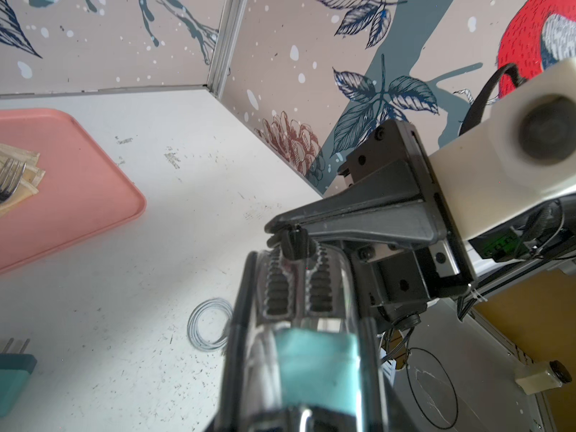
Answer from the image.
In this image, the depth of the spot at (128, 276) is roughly 37.7 cm.
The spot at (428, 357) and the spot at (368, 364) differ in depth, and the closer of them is the spot at (368, 364).
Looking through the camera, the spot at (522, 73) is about 43.5 cm away.
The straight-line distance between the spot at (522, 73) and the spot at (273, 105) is 61.8 cm.
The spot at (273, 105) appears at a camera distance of 77.9 cm.
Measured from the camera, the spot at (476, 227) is 11.7 cm away.
